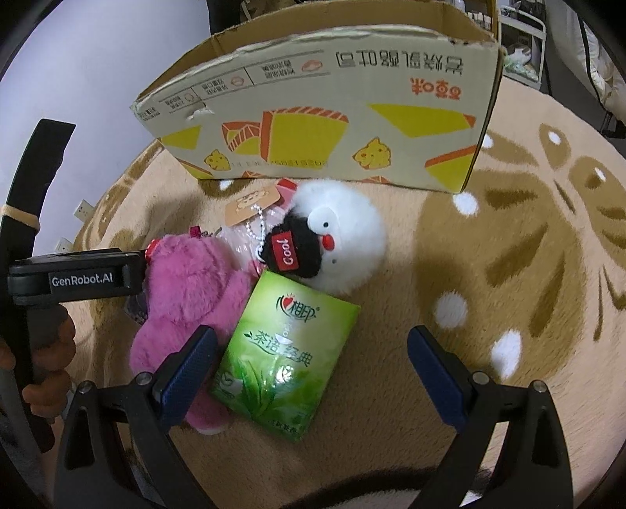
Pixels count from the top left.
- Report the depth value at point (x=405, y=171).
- 5.6in.
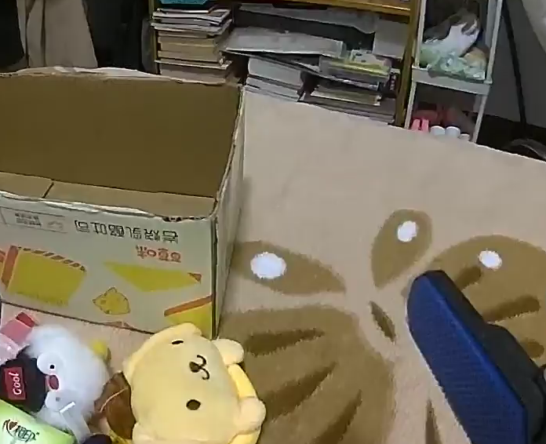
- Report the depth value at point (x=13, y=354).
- 10.1in.
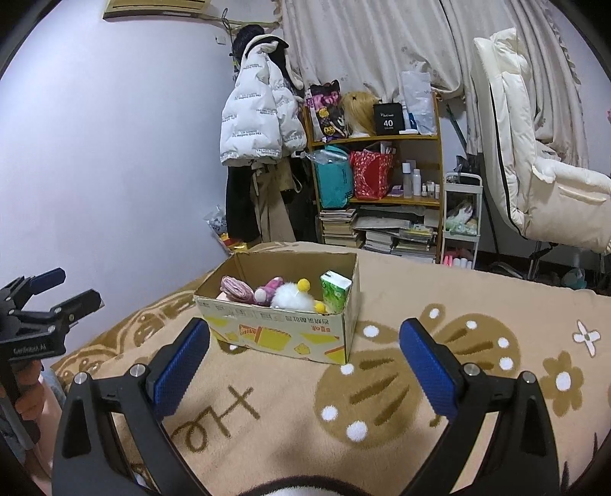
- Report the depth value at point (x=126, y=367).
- 12.4in.
